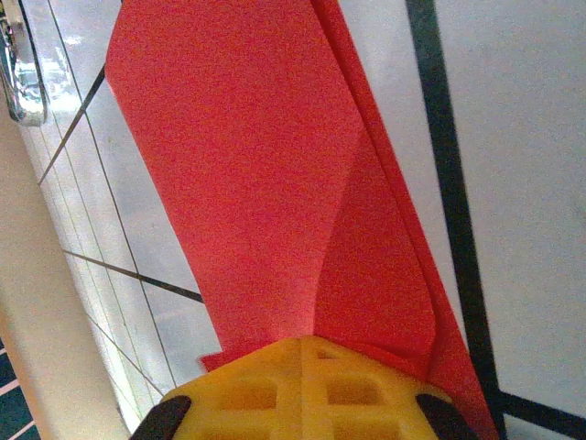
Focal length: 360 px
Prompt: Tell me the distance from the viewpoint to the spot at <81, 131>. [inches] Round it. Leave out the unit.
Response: 9

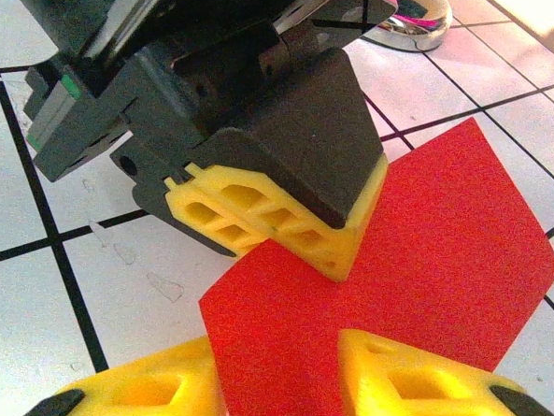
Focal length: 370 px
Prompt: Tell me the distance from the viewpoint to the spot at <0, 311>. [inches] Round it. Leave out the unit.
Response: 5

